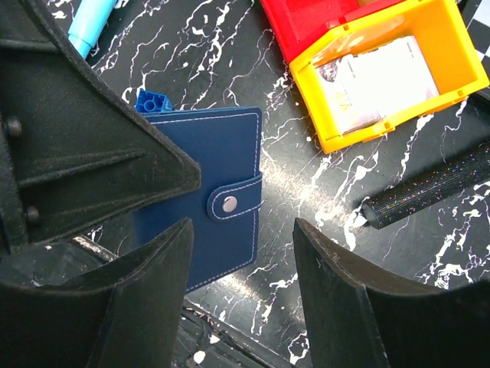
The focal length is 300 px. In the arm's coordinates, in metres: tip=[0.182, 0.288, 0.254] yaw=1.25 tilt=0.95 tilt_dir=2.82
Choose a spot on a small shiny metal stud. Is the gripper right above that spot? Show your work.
Small shiny metal stud: at (230, 202)
Spot straight below the gripper: (243, 224)
Error right in the picture ~ -0.007 m
Error up in the picture ~ 0.014 m
Picture right, in the arm's axes = (cos(yaw), sin(yaw)) = (cos(1.25), sin(1.25)) = (0.315, 0.949)
Picture up, in the arm's axes = (-sin(yaw), cos(yaw)) = (-0.949, 0.315)
Move = error right * picture right + error up * picture up = -0.007 * (0.315, 0.949) + 0.014 * (-0.949, 0.315) = (-0.015, -0.002) m
Goal = tip + move = (0.182, 0.288) + (-0.015, -0.002) = (0.167, 0.286) m
Distance to move = sqrt((-0.015)**2 + (-0.002)**2) = 0.015 m
Lined up (within 0.02 m)? 0.015 < 0.02, so yes
